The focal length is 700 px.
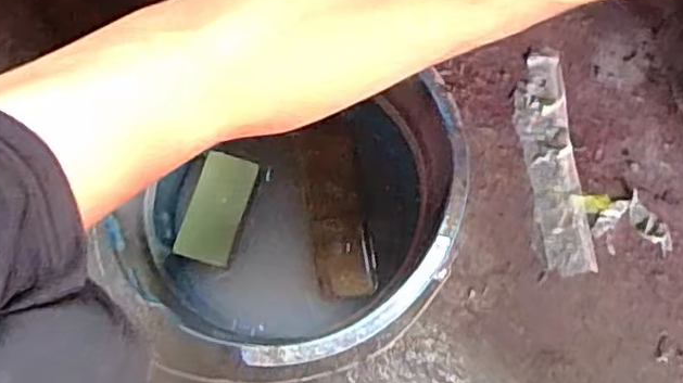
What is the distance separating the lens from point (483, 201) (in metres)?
0.730

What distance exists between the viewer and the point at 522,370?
2.241ft

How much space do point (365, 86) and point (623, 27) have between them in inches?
21.03

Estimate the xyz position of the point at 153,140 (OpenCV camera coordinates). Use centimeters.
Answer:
(-8.7, -2.4, 32.5)

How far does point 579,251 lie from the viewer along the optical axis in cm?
72.4

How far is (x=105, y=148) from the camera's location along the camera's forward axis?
12.13 inches

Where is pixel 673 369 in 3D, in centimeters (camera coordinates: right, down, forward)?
(33.1, 17.7, 68.7)

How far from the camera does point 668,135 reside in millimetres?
758

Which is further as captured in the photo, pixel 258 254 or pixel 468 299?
pixel 468 299

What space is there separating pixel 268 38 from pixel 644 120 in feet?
1.852

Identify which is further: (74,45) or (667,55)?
(667,55)

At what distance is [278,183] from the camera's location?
628 millimetres

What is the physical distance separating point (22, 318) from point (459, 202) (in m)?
0.304

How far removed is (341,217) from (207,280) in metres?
0.127

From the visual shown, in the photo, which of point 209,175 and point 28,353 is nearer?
point 28,353

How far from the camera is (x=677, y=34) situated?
0.769 metres

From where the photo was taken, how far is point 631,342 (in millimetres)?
696

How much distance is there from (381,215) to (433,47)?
11.34 inches

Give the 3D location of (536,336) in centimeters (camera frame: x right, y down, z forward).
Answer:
(19.6, 14.6, 69.6)

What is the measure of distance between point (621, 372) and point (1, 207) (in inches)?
24.02

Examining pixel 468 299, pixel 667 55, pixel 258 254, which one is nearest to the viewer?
pixel 258 254

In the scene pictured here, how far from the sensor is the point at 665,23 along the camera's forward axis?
771 millimetres

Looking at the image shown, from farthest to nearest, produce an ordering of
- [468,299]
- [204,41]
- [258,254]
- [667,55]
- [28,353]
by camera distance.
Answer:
[667,55], [468,299], [258,254], [204,41], [28,353]
